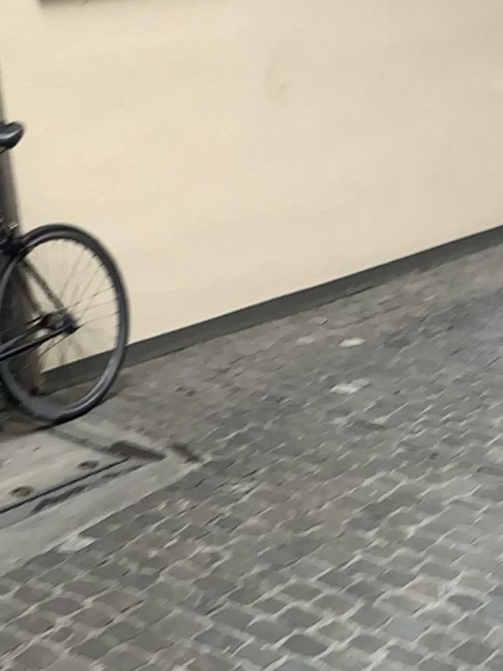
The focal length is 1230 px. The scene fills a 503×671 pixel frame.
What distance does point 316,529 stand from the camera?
346cm

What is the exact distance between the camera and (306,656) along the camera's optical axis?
9.14 feet

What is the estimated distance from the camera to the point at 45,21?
4.32 m

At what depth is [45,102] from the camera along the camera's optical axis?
14.4 ft

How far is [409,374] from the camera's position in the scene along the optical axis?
4.76m

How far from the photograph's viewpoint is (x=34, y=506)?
3.70 meters

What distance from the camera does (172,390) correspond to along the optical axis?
4.63 m

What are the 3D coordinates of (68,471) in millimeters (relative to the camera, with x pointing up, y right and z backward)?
(-437, -583, -3940)

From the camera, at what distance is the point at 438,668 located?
2723mm

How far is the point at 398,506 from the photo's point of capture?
361 centimetres
